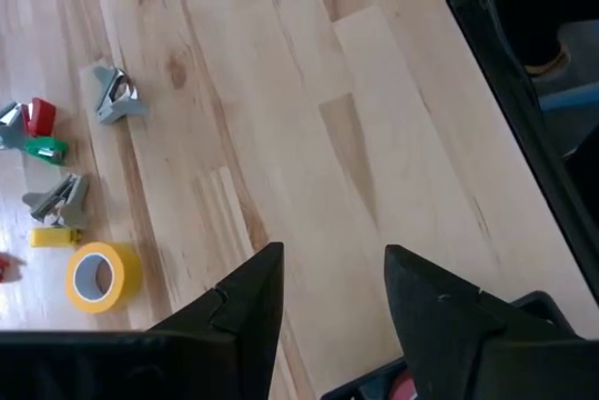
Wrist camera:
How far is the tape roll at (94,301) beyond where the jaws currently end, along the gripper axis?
16.4 centimetres
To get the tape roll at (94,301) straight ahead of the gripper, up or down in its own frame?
Down
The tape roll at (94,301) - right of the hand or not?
No
